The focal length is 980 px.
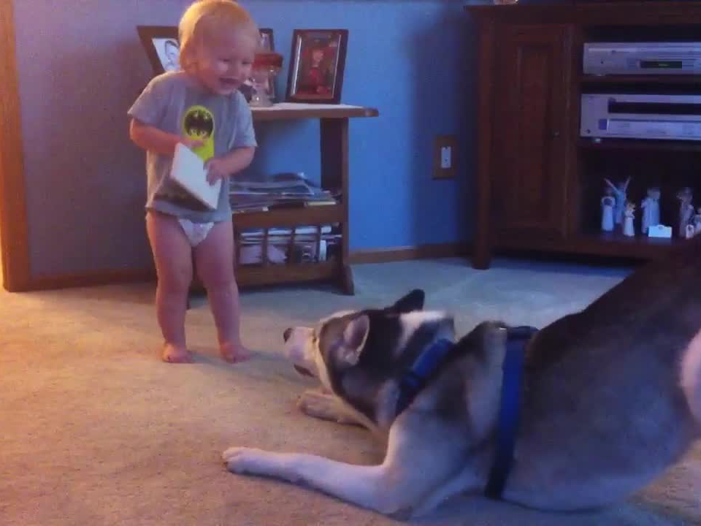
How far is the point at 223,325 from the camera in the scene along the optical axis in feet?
8.36

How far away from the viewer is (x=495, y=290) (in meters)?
3.22

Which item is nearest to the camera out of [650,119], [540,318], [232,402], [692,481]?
[692,481]

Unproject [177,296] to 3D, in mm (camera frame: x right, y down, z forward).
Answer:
(-445, 87, 2503)

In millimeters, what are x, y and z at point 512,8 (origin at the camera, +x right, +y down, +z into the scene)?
(555, -871, 3390)

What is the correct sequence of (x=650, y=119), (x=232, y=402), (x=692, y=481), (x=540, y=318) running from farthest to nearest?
1. (x=650, y=119)
2. (x=540, y=318)
3. (x=232, y=402)
4. (x=692, y=481)

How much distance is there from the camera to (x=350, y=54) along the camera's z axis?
356 cm

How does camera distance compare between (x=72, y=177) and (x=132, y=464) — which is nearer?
(x=132, y=464)

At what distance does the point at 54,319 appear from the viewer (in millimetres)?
2846

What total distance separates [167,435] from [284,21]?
1.91m

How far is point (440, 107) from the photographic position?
372 centimetres

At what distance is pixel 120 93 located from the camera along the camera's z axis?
127 inches

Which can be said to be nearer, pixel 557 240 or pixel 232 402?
pixel 232 402

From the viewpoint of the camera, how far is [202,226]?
2478 mm

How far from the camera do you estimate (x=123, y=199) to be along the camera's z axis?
10.8 ft

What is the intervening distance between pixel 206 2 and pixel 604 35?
1655 mm

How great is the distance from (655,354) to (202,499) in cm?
79

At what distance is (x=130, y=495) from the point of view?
170 centimetres

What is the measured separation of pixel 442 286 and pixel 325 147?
2.07 feet

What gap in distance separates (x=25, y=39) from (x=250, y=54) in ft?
3.59

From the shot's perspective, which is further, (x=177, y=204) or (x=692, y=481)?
(x=177, y=204)

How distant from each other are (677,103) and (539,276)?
28.9 inches

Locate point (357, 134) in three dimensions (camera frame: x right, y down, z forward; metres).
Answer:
(0.03, -0.47, 3.63)
